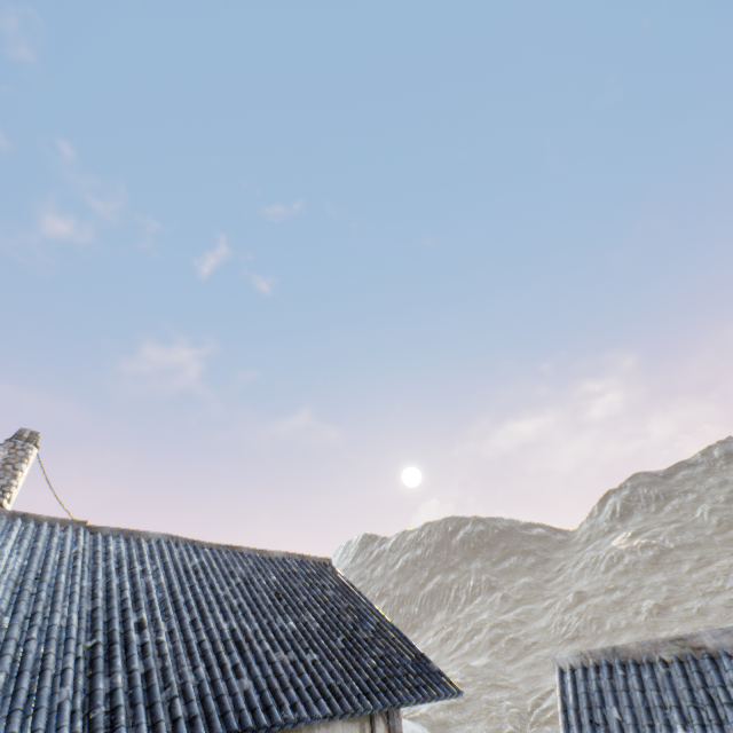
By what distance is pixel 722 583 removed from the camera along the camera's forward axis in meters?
46.2

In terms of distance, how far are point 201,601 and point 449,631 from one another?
7477 cm

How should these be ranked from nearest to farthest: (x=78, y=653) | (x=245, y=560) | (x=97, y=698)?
(x=97, y=698) → (x=78, y=653) → (x=245, y=560)

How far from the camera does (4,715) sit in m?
3.25

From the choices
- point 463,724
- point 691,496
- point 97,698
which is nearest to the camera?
point 97,698

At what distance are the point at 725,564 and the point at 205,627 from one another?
240 ft

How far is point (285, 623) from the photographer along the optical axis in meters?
6.45

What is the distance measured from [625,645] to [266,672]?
17.4ft

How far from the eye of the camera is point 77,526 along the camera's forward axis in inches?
266

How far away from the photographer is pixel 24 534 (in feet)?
19.4

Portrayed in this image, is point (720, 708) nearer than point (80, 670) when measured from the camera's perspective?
No

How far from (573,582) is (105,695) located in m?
81.9

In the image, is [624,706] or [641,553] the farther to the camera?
[641,553]

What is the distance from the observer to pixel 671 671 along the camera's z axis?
502 cm

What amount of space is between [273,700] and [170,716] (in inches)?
50.6

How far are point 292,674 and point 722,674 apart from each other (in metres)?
5.61

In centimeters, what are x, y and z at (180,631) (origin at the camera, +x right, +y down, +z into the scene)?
(-265, 377, 521)

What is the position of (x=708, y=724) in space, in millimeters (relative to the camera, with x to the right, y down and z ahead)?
(4077, 4269, 4371)

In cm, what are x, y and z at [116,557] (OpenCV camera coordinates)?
(-438, 334, 642)

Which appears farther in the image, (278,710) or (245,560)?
(245,560)

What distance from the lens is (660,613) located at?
4394cm

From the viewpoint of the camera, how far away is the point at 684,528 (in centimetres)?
6669

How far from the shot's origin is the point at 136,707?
12.5 ft
